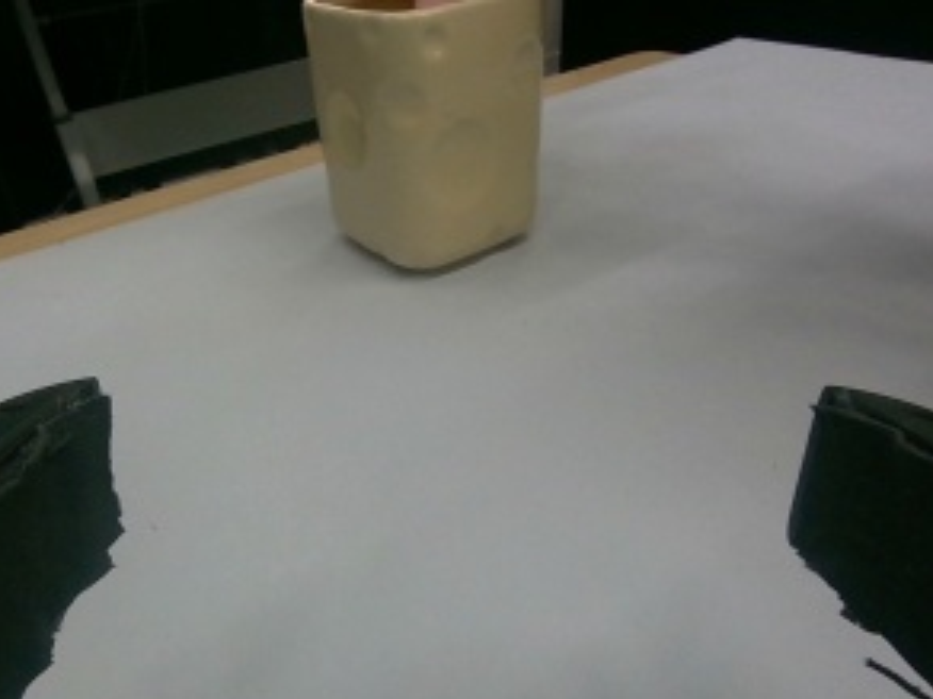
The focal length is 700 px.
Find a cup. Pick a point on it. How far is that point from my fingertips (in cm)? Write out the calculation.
Where the fingertips would meet: at (445, 429), depth ~ 11.4 cm
Cup: at (426, 65), depth ~ 26.3 cm
Ahead = object depth - fingertip depth = 26.3 - 11.4 = 14.9 cm
Right of the fingertips ~ 0.6 cm
Down from the fingertips ~ -12.9 cm
Straight-line distance = sqrt(ahead**2 + right**2 + down**2) = sqrt(14.9**2 + 0.6**2 + (-12.9)**2) = 19.7 cm
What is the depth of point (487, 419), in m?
0.239
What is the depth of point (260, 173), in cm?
50.0
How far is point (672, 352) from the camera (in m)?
0.259
